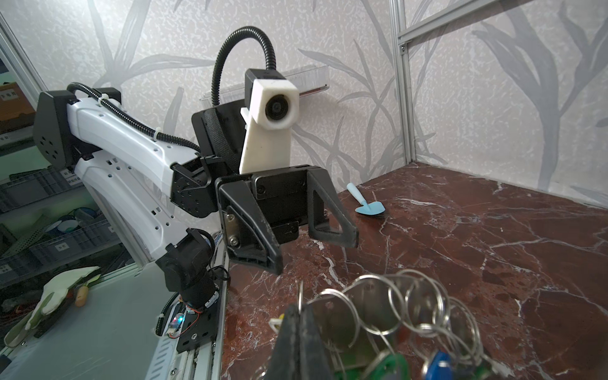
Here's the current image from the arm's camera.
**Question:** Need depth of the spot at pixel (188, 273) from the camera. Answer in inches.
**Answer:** 15.0

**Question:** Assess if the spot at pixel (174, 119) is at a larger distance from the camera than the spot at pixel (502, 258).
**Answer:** Yes

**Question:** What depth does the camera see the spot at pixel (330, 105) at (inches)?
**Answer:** 29.1

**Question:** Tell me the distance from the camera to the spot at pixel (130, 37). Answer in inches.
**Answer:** 22.2

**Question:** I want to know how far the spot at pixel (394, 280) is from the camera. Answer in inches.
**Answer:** 4.4

